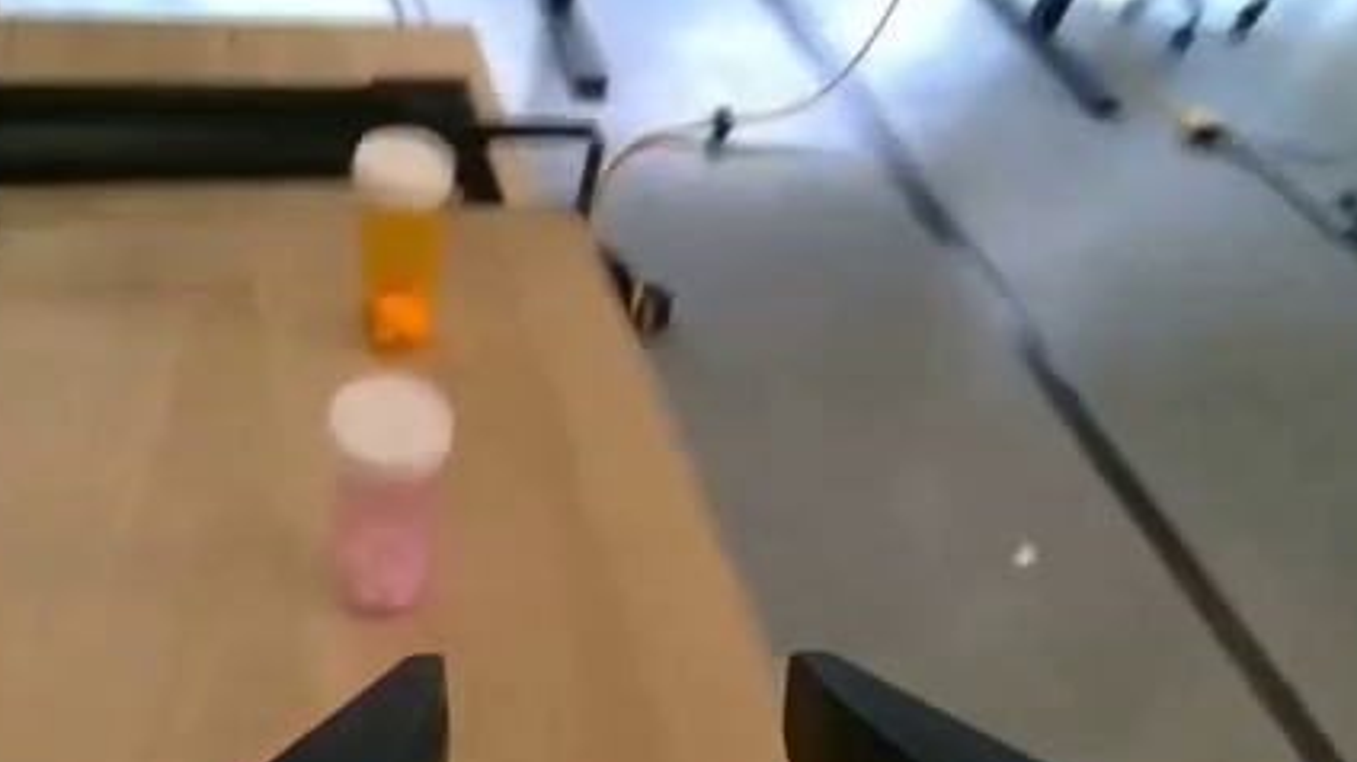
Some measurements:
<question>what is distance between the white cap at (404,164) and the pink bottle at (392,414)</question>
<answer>9cm</answer>
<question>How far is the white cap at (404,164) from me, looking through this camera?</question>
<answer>28cm</answer>
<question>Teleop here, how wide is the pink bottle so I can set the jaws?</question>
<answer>2cm</answer>
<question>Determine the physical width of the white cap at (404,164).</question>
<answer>3cm</answer>
